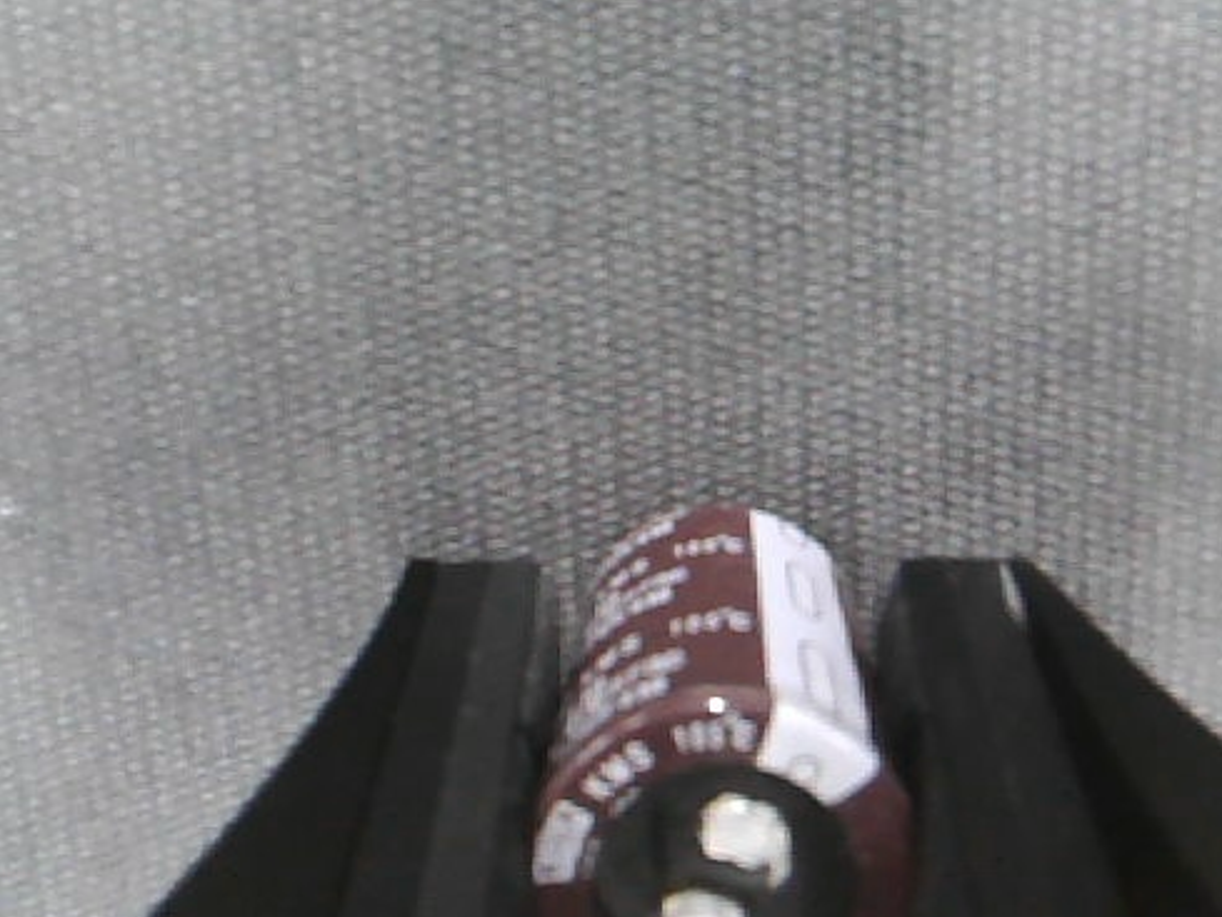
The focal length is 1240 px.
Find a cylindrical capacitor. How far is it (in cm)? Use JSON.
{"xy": [725, 813], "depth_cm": 8.7}
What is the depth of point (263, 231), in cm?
11.6
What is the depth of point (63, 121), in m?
0.114
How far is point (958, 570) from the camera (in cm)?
10.8
